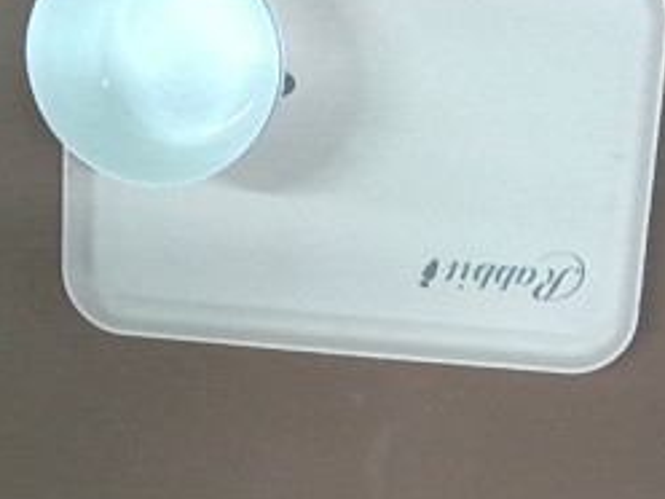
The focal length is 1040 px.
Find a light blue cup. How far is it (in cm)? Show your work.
Pixel: (151, 49)
Endpoints: (28, 56), (282, 56)
Span in pixels = 282 - 28 = 254 px
Physical span ≈ 11.8 cm
Depth = focal length · physical span / span in pixels = 1040 · 11.8 / 254 = 48.3 cm
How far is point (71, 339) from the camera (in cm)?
56.7
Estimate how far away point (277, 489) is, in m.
0.579
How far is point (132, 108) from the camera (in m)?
0.523
